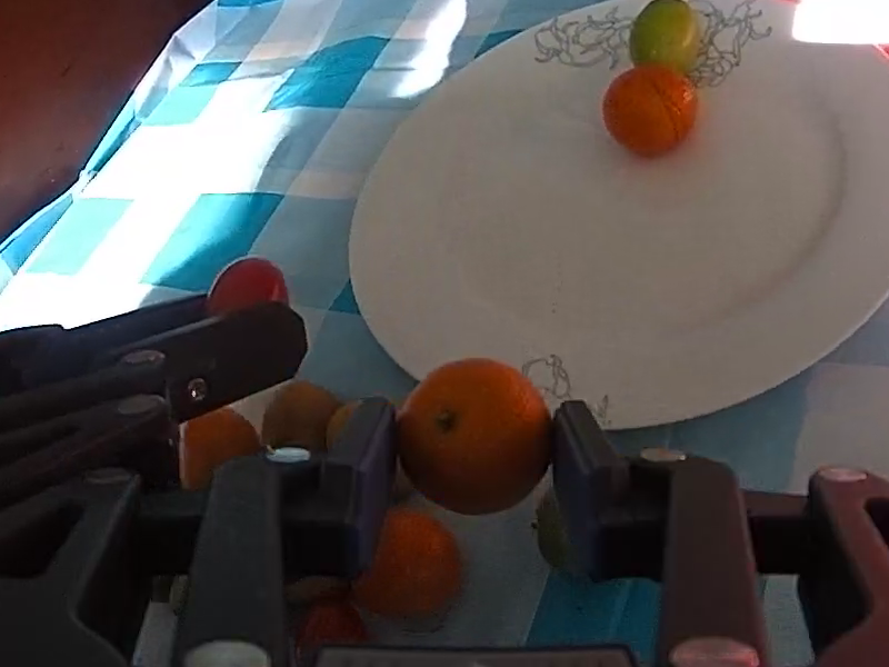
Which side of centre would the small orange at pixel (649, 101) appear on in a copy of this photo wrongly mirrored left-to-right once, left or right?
left
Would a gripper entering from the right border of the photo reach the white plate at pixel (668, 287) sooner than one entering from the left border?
yes
